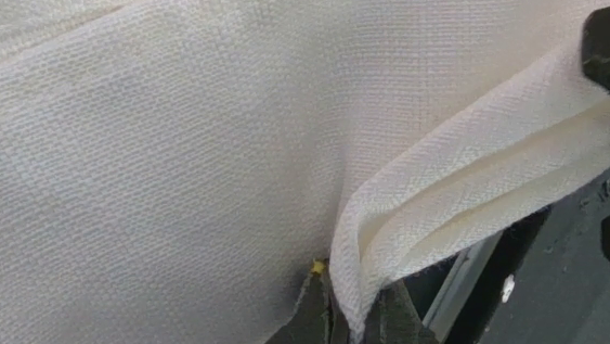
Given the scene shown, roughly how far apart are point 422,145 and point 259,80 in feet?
0.10

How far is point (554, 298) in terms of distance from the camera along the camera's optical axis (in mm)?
201

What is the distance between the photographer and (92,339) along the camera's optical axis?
133 millimetres

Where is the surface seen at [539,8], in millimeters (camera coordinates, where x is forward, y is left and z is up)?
(138, -47, 33)

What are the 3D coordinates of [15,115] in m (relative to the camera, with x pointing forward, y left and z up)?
(0.110, 0.043, 0.008)

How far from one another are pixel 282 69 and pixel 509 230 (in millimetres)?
95

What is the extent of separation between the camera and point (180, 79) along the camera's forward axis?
120mm

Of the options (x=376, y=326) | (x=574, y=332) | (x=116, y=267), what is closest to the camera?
(x=376, y=326)

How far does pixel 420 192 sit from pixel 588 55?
0.04 m

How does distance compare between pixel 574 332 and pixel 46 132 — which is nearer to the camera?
pixel 46 132

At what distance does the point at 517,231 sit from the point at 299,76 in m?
0.09

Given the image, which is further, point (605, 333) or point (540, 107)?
point (605, 333)

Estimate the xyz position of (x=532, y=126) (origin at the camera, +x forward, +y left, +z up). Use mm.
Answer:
(120, -40, 8)

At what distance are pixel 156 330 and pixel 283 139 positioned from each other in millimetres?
45

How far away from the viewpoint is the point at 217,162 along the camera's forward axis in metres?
0.13

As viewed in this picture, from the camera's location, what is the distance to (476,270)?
192 mm

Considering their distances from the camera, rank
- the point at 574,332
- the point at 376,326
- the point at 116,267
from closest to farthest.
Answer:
1. the point at 376,326
2. the point at 116,267
3. the point at 574,332

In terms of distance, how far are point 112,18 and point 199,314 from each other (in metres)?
0.06

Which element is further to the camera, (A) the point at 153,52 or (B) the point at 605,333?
(B) the point at 605,333

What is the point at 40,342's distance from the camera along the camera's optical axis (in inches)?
4.97

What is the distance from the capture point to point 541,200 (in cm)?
12.7

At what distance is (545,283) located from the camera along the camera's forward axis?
0.646ft

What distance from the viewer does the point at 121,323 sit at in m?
0.14
